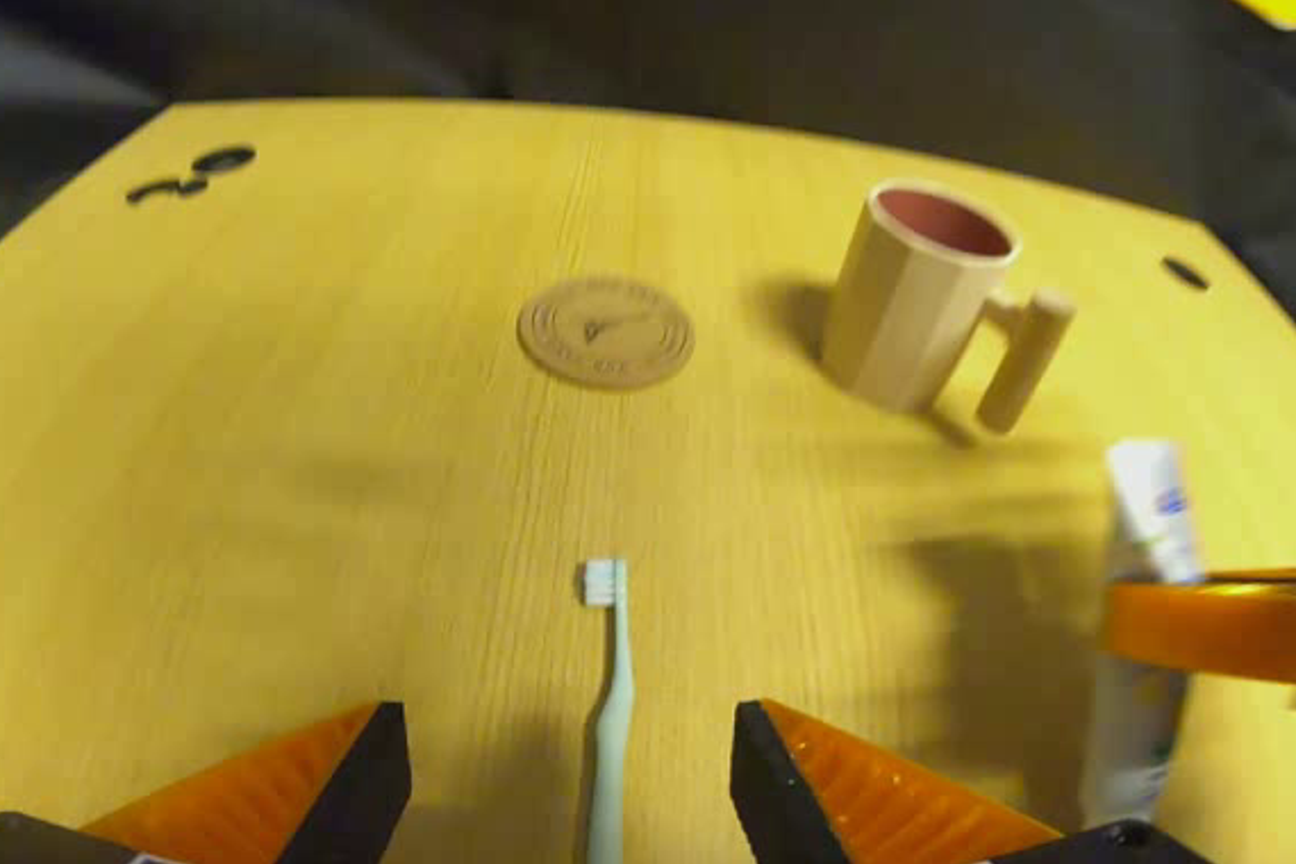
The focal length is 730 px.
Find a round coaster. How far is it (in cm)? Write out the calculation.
Pixel: (603, 333)
Edges: (517, 333), (694, 333)
Apparent span = 694 - 517 = 177 px
Physical span ≈ 9.3 cm
Depth = focal length · physical span / apparent span = 730 · 9.3 / 177 = 38.4 cm
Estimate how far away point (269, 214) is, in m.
0.446
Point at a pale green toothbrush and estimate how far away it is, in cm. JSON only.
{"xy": [603, 774], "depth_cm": 21.0}
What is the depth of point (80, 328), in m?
0.353
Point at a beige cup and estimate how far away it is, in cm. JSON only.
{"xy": [915, 292], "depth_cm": 30.0}
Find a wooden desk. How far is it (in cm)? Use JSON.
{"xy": [226, 467], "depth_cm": 29.2}
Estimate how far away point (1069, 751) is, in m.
0.209
